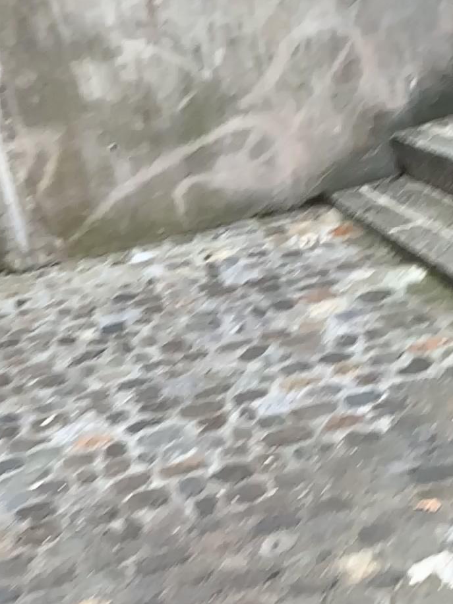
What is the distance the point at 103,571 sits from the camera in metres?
2.06

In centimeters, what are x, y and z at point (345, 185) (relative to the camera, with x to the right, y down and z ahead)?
(45, -44, 397)

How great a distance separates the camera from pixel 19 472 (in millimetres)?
2479

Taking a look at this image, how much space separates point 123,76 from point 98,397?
1512 millimetres

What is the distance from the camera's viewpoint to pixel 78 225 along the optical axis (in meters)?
3.91

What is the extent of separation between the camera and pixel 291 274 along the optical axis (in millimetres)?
3248

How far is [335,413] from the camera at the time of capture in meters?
2.45

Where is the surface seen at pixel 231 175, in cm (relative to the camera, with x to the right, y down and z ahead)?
(2, -48, 396)

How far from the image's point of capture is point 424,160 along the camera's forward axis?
3.75m

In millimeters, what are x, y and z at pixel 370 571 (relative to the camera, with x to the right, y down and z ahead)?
(261, 487, 1910)

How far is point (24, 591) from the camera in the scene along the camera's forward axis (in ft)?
6.75

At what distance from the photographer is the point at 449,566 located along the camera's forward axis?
188cm

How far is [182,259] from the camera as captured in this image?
3.54m
